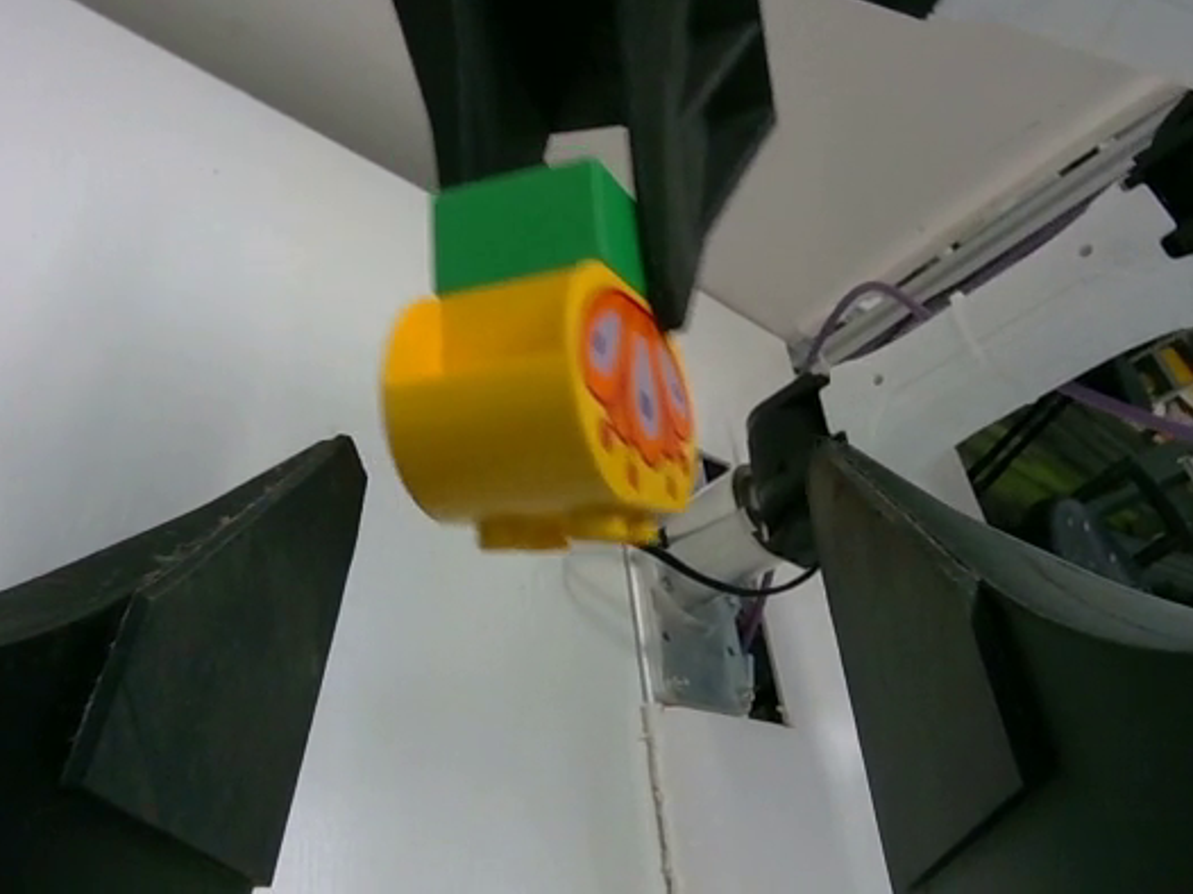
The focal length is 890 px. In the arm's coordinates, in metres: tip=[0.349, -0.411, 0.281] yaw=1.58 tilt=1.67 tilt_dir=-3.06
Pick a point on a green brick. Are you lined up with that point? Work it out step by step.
Green brick: pixel (538, 218)
Going straight down, the gripper lands at: (580, 461)
Gap right in the picture ≈ -0.023 m
Gap up in the picture ≈ 0.029 m
Picture right, in the arm's axes = (cos(yaw), sin(yaw)) = (cos(1.58), sin(1.58)) = (-0.009, 1.000)
Picture up, in the arm's axes = (-sin(yaw), cos(yaw)) = (-1.000, -0.009)
Move = gap right × picture right + gap up × picture up = -0.023 × (-0.009, 1.000) + 0.029 × (-1.000, -0.009) = (-0.029, -0.023) m
New position = tip + move = (0.349, -0.411) + (-0.029, -0.023) = (0.320, -0.434) m
Length of the move = √((-0.029)² + (-0.023)²) = 0.037 m
Lined up (within 0.02 m)? 0.037 ≥ 0.02, so no
